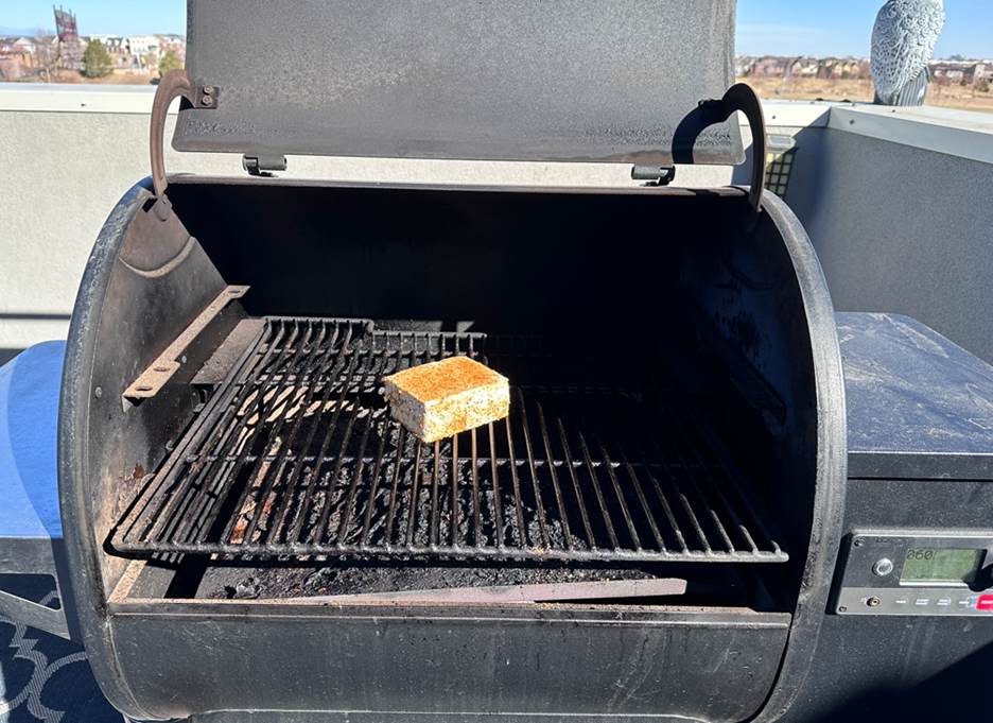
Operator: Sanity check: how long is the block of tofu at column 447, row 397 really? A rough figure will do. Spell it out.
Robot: Ten centimetres
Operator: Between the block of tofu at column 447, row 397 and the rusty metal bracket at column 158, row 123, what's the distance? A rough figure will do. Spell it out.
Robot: Thirty centimetres
